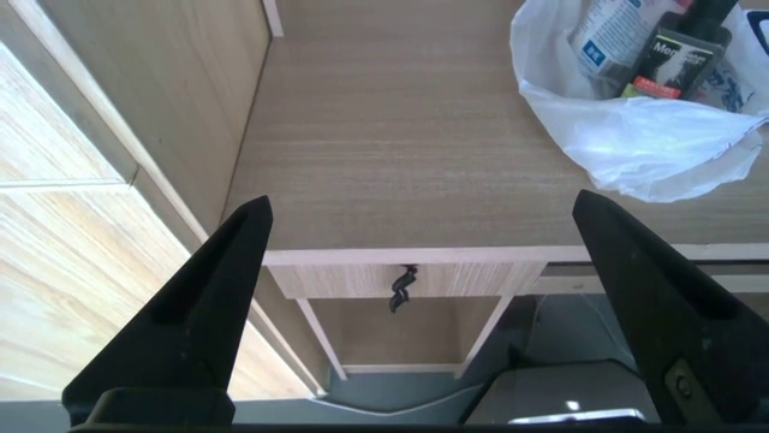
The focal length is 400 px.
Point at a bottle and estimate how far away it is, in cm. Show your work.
Pixel: (681, 54)
Opposite edges: (652, 33), (713, 67)
Apparent size = √((713 - 652)² + (67 - 33)²) = 70 px
Physical size ≈ 6.0 cm
Distance from the camera = focal length × physical size / apparent size = 400 × 6.0 / 70 = 34.3 cm
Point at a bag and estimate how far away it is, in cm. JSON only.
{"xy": [657, 149], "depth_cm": 32.1}
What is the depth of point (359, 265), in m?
0.382
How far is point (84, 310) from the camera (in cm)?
41.4
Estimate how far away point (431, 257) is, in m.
0.348
